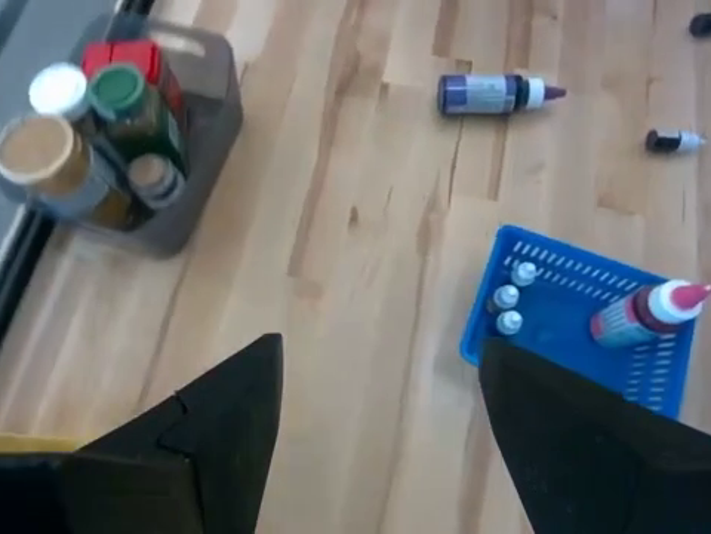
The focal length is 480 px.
(1) From the camera's view, which way would the green-lidded jar near (142,131) have to be slid to move it toward the gripper, right or left?
Solution: right
(2) Without any mirroring error, which side of the gripper does the green-lidded jar near (142,131) show up on in the camera image, right or left?
Solution: left
(3) In a top-bottom mirrored copy of this photo, which side shows the tan-lidded jar near (49,162), right or left?
Solution: left
